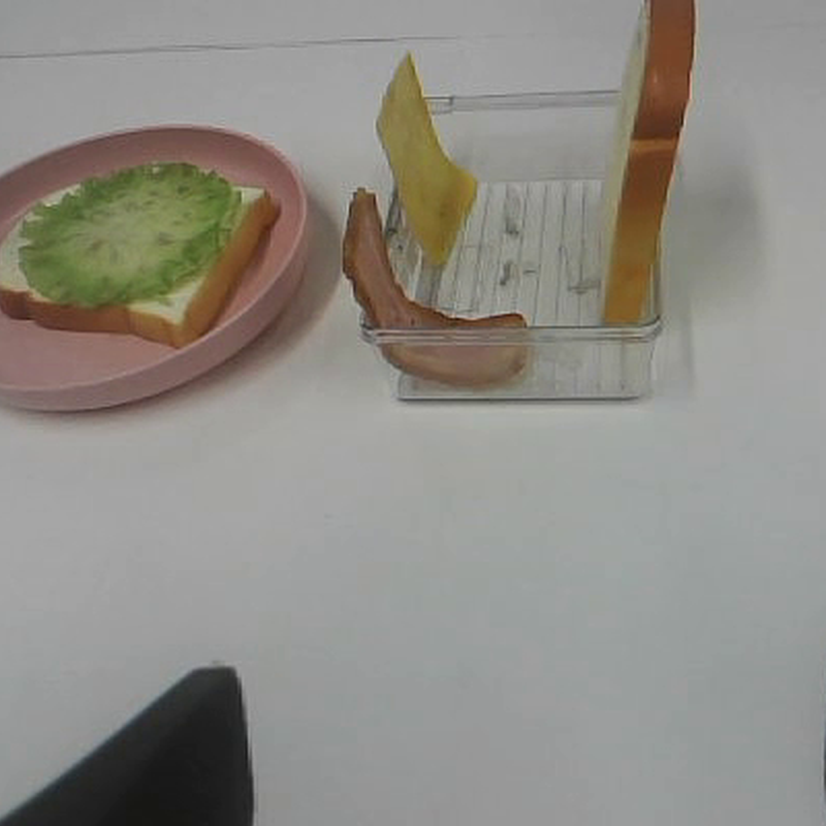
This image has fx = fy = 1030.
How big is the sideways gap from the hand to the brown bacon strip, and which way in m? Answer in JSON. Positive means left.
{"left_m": 0.014}
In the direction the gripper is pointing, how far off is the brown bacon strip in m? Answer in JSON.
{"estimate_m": 0.345}
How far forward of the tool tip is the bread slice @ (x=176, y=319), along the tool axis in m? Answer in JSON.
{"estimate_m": 0.384}
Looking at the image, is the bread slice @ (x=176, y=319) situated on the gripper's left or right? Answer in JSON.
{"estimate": "left"}
